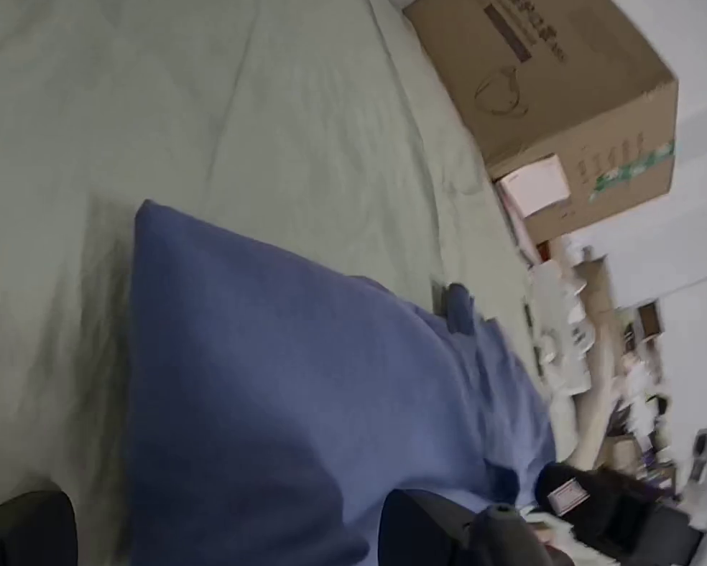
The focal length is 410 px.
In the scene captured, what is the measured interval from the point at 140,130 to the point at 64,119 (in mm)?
32

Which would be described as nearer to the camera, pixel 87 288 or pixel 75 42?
pixel 87 288

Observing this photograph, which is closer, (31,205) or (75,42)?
(31,205)

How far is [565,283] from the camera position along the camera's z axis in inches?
35.66

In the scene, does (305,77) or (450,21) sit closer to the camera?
(305,77)

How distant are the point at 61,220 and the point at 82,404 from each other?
2.25 inches

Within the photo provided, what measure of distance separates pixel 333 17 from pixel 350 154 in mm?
250

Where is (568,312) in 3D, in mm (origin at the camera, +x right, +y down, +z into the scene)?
(487, 54, 857)

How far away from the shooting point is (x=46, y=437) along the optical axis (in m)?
0.076

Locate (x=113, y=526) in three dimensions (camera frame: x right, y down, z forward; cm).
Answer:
(-6.0, 6.6, 8.2)

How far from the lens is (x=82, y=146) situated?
11.4cm

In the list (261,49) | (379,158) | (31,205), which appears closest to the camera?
(31,205)

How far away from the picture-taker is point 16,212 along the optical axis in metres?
0.088

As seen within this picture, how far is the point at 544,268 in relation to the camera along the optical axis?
90.3 cm

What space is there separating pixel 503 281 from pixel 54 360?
57.5cm

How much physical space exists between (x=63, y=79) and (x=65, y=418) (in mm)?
125

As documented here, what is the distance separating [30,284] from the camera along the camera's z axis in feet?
0.282

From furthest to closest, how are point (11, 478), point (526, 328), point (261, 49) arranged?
point (526, 328)
point (261, 49)
point (11, 478)

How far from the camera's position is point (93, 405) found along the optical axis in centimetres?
9.0

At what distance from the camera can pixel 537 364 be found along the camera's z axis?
2.204ft

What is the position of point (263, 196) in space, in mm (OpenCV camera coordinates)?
(-40, -41, 185)

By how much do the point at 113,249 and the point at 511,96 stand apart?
94.0 cm

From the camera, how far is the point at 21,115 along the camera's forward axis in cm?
9.7
